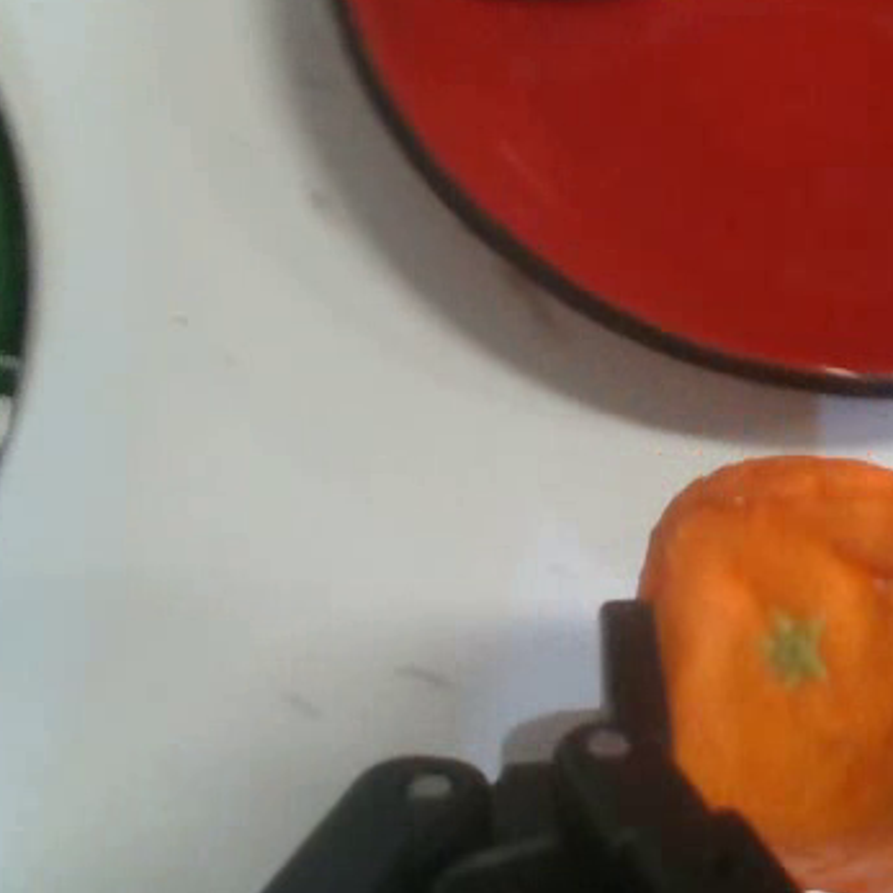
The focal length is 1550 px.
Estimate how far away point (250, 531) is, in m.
0.325
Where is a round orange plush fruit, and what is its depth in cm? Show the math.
Location: (809, 582)
Edges: (815, 458), (820, 888)
Apparent size = sqrt((820 - 815)^2 + (888 - 458)^2) = 430 px
Physical size: about 5.2 cm
Depth = focal length * physical size / apparent size = 1550 * 5.2 / 430 = 18.7 cm
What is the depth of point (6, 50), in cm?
35.0
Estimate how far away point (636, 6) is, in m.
0.357
